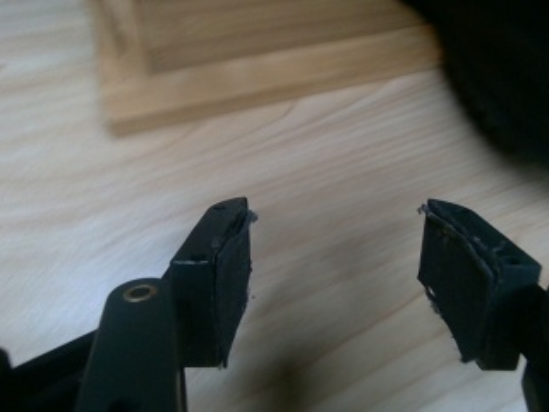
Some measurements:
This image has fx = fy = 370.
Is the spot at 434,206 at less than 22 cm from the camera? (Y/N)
Y.
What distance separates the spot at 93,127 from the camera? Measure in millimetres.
The spot at 93,127 sits about 156 mm away.
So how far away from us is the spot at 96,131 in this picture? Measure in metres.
I'd say 0.155 m.
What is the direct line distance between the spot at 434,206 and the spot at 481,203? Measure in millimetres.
I get 62 mm.
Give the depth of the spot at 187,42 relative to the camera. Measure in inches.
Depth: 6.9 in.
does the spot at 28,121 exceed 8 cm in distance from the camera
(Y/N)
Y.
